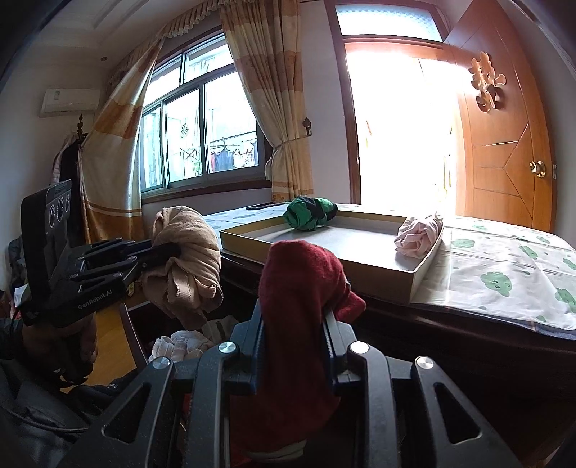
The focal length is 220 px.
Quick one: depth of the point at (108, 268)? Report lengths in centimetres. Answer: 14.2 cm
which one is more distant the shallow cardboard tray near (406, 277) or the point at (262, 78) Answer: the point at (262, 78)
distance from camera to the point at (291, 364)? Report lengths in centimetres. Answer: 9.0 cm
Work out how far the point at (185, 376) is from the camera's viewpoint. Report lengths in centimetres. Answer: 6.4 cm
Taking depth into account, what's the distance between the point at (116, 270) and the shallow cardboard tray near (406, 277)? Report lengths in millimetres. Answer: 244 mm
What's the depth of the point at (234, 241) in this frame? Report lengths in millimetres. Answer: 336 mm
